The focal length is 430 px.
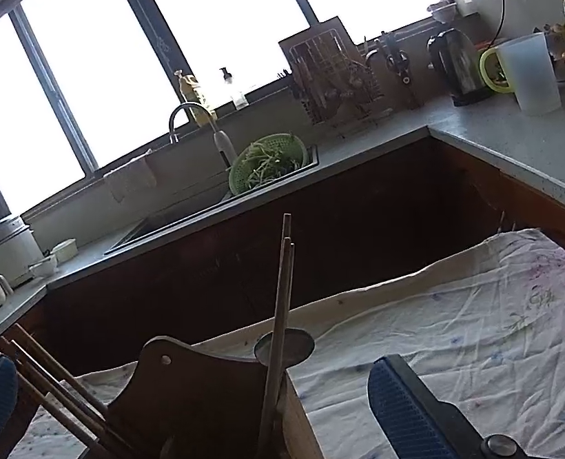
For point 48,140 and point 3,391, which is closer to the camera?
point 3,391

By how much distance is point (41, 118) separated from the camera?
195.0 centimetres

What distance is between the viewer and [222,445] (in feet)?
0.849

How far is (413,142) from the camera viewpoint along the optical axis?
3.809 ft

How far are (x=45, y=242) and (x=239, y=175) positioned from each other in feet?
3.954

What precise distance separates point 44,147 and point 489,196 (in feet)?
6.928

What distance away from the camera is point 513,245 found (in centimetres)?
48.4

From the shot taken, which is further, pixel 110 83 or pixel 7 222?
pixel 110 83

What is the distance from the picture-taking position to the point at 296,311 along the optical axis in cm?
54.6

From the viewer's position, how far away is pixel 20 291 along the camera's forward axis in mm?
1448

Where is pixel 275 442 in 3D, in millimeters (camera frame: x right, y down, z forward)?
(1, 117, 215)

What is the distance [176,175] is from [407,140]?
103.5 cm

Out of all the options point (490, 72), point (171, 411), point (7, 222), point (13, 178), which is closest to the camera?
point (171, 411)

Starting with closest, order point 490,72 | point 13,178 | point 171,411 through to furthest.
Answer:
1. point 171,411
2. point 490,72
3. point 13,178

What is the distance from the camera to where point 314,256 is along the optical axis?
1300mm

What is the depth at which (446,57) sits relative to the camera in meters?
1.129

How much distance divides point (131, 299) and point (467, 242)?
1.109 metres

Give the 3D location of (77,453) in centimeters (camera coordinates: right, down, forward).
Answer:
(-25.3, 29.7, 45.2)

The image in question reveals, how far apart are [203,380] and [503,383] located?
261mm

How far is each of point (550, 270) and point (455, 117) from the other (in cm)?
78.1

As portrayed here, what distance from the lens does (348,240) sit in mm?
1275

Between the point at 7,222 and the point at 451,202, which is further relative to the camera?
the point at 7,222

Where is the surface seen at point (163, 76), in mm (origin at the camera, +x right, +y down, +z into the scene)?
(-542, -733, 1874)
